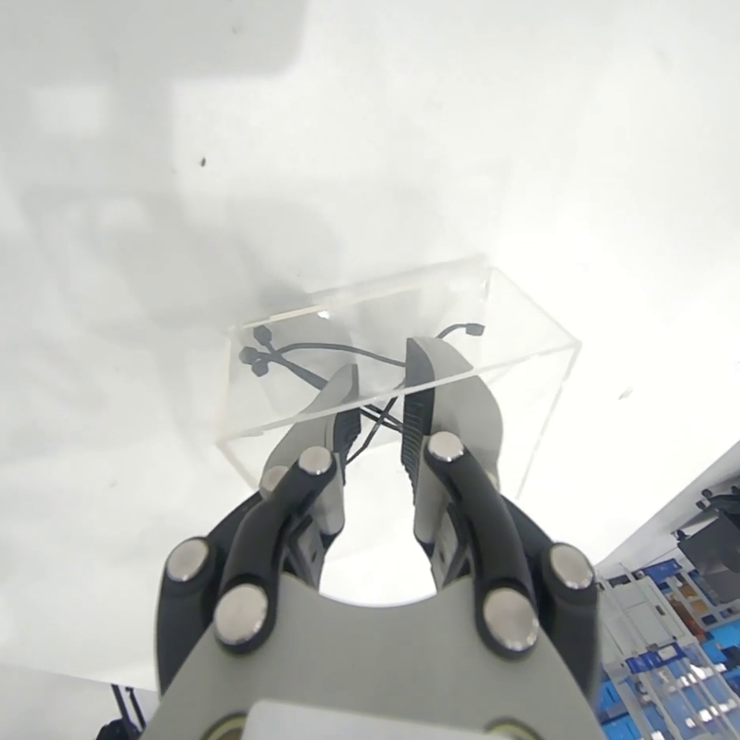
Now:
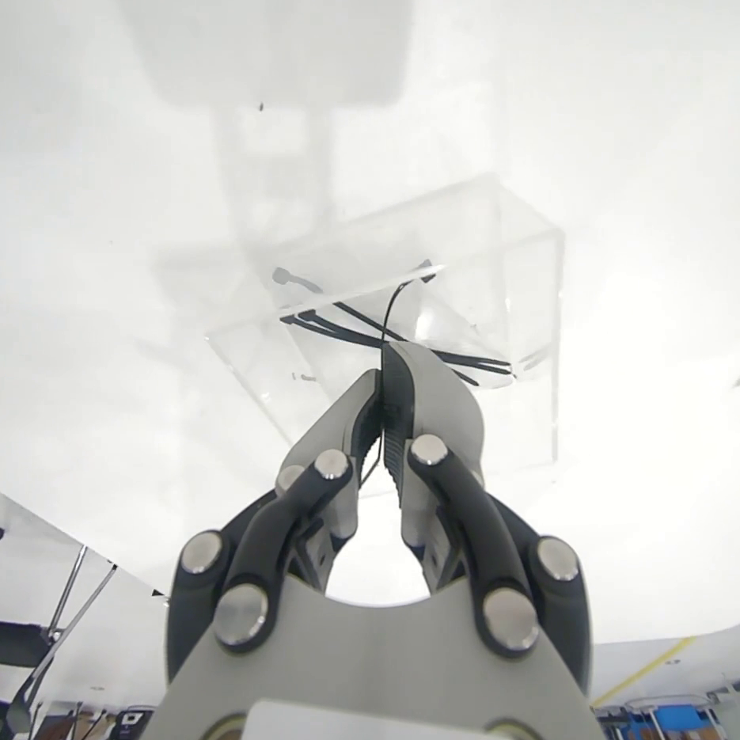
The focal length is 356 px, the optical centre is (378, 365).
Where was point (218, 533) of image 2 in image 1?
on the gripper
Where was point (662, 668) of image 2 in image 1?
hidden
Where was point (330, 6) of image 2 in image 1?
[294, 63]
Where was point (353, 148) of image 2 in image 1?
[313, 211]
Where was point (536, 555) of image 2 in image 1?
on the gripper
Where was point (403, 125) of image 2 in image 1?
[368, 192]
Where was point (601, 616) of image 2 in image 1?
hidden
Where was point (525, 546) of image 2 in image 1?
on the gripper
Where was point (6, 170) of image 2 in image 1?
out of view
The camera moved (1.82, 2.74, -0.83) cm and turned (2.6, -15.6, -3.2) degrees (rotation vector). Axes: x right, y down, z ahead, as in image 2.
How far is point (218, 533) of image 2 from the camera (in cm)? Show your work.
Same point in image 1: it moves with the camera, so can't triangulate
Depth by eye ≈ 7.5 cm
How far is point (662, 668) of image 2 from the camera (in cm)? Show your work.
Same point in image 1: hidden, so can't triangulate
Depth by eye ≈ 297.4 cm
